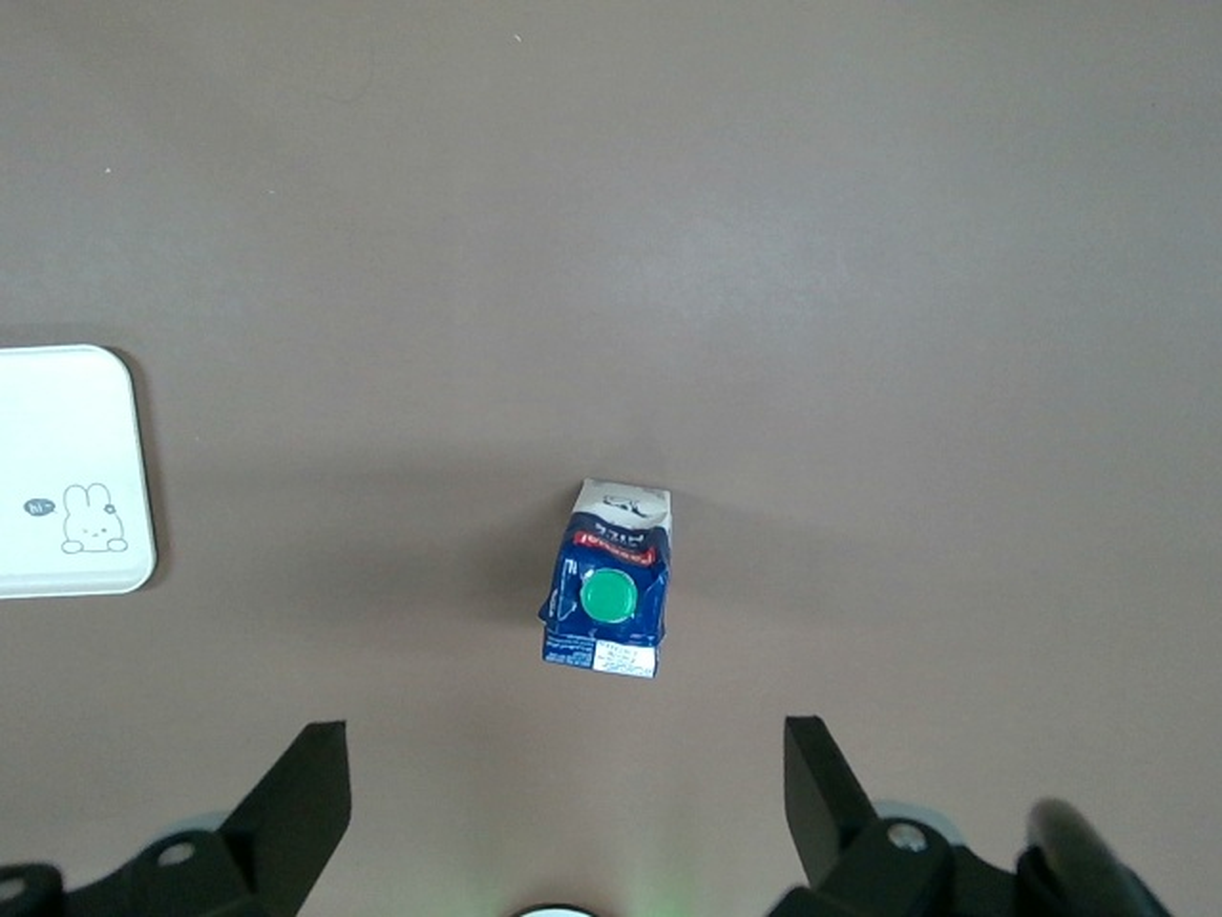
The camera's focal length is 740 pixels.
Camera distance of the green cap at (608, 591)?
0.446 m.
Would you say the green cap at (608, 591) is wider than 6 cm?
No.
